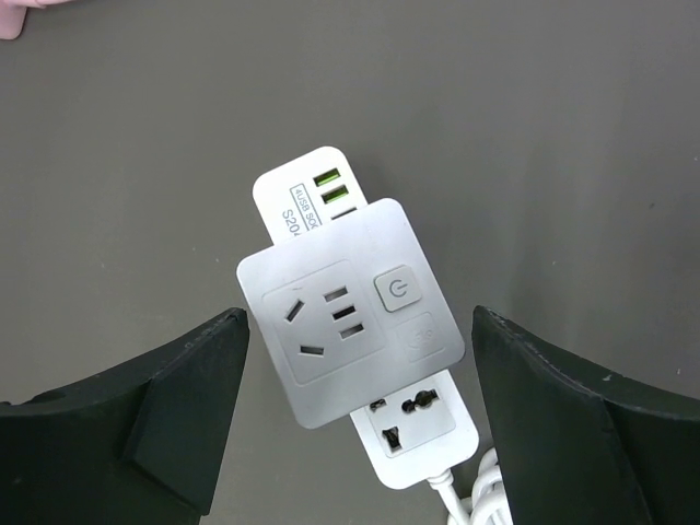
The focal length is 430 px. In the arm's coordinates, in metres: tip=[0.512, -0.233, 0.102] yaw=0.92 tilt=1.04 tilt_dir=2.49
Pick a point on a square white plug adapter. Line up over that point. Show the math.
Square white plug adapter: at (345, 312)
Going straight down, the gripper lands at: (358, 318)
Gap right in the image ~ -0.004 m
Gap up in the image ~ 0.002 m
Image right, in the arm's axes = (cos(yaw), sin(yaw)) = (cos(0.92), sin(0.92)) = (0.606, 0.796)
Image up, in the arm's axes = (-sin(yaw), cos(yaw)) = (-0.796, 0.606)
Move = gap right * image right + gap up * image up = -0.004 * (0.606, 0.796) + 0.002 * (-0.796, 0.606) = (-0.004, -0.002) m
Goal = tip + move = (0.512, -0.233) + (-0.004, -0.002) = (0.508, -0.235) m
Length of the move = sqrt((-0.004)**2 + (-0.002)**2) = 0.004 m
Lined up already (within 0.02 m)? 0.004 < 0.02, so yes
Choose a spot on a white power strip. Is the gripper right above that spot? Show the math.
White power strip: at (420, 431)
Going straight down, the gripper lands at: (358, 318)
Gap right in the image ~ 0.026 m
Gap up in the image ~ -0.048 m
Image right, in the arm's axes = (cos(yaw), sin(yaw)) = (cos(0.92), sin(0.92)) = (0.606, 0.796)
Image up, in the arm's axes = (-sin(yaw), cos(yaw)) = (-0.796, 0.606)
Move = gap right * image right + gap up * image up = 0.026 * (0.606, 0.796) + (-0.048) * (-0.796, 0.606) = (0.054, -0.008) m
Goal = tip + move = (0.512, -0.233) + (0.054, -0.008) = (0.566, -0.241) m
Length of the move = sqrt(0.054**2 + (-0.008)**2) = 0.055 m
Lined up (within 0.02 m)? 0.055 >= 0.02, so no
